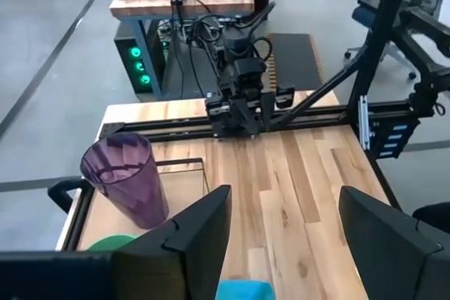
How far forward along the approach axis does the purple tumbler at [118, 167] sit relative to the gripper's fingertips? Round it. 26 cm forward.
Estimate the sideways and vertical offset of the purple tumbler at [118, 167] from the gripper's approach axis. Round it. Move 23 cm left and 10 cm down.
